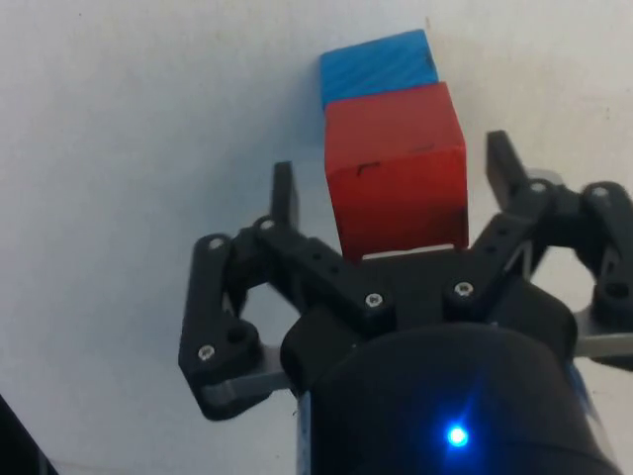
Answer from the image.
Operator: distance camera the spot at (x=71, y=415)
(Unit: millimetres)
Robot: 490 mm
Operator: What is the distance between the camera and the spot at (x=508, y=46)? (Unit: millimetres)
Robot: 284 mm
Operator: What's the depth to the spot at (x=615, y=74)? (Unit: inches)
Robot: 11.5 in
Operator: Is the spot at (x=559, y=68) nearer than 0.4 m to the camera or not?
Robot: yes
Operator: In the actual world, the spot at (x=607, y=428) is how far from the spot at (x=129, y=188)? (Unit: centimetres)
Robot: 40.7 cm
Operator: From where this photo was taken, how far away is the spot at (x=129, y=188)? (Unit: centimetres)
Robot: 34.1 cm
